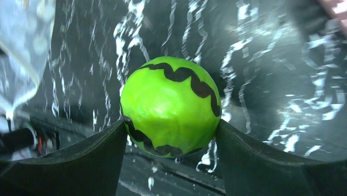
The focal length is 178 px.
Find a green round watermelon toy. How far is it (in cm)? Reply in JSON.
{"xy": [170, 106], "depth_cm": 11.0}
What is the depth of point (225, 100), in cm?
24.6
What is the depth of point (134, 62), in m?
0.30
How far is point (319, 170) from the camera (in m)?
0.04
